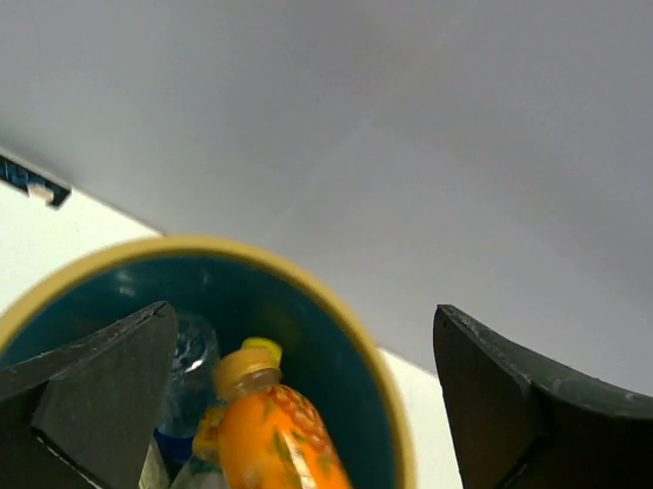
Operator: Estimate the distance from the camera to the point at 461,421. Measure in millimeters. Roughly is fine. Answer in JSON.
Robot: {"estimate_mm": 118}
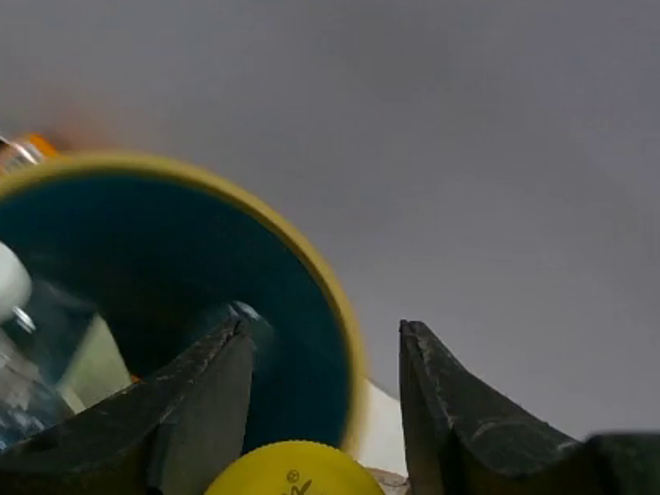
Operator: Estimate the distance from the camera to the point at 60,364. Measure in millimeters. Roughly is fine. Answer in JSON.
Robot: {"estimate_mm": 348}
